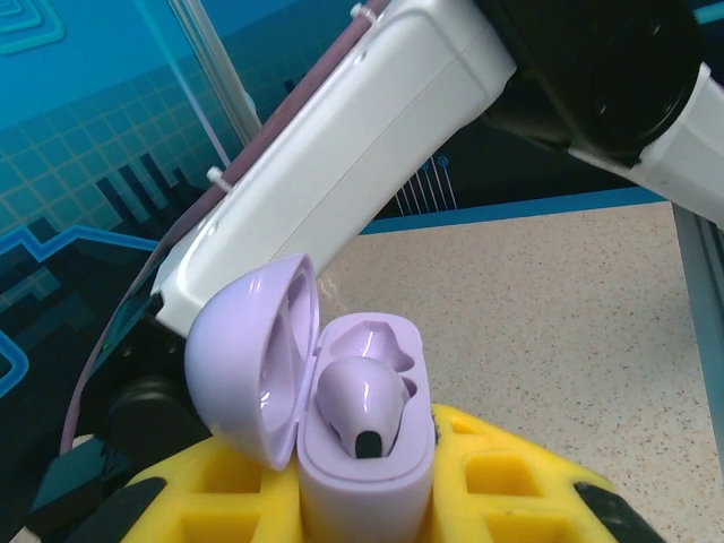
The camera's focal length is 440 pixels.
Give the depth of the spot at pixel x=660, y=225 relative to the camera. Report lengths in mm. 557
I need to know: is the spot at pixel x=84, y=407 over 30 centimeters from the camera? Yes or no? no
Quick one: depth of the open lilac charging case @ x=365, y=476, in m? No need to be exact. 0.06
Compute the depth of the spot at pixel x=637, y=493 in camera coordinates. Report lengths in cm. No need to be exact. 32
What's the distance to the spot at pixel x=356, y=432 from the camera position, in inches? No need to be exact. 2
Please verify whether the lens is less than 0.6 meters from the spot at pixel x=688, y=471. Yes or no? yes
